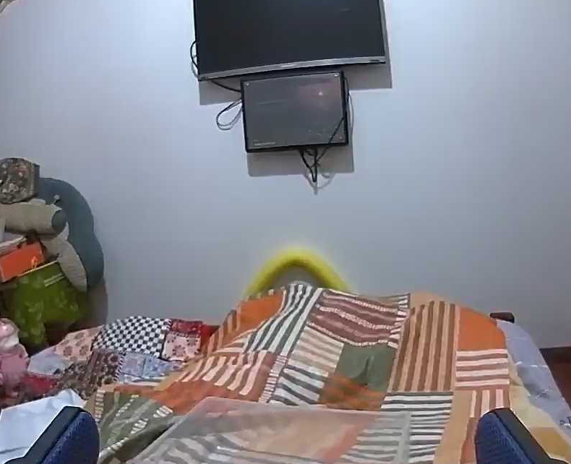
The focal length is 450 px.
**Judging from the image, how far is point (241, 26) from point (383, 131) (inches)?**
27.0 inches

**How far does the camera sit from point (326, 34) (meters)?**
1.570 meters

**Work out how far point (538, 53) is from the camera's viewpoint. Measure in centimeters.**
150.8 centimeters

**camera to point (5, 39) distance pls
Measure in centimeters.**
185.6 centimeters

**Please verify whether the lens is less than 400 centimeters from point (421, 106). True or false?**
true

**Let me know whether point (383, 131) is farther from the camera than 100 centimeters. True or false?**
true

